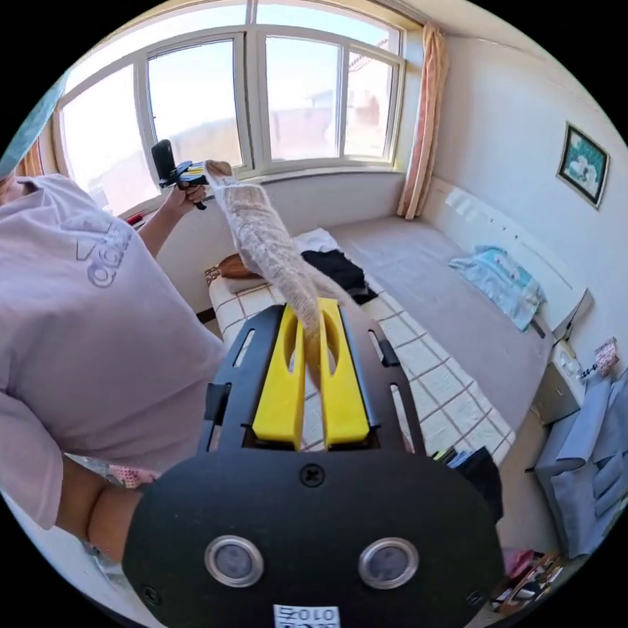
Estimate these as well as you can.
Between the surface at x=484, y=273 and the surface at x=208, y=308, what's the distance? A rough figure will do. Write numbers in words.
two thousand four hundred forty-six millimetres
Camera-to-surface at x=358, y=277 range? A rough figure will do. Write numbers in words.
one thousand ninety millimetres
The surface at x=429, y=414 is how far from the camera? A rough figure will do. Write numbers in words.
seven hundred twenty-three millimetres
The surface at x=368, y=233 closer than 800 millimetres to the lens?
no
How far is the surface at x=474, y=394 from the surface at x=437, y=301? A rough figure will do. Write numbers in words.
six hundred forty-seven millimetres
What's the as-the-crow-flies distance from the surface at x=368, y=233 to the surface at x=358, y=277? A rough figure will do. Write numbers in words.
eight hundred eighty-five millimetres
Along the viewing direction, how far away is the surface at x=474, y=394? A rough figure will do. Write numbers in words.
seven hundred fifty-three millimetres
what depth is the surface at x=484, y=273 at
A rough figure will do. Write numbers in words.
one thousand two hundred fifty-four millimetres
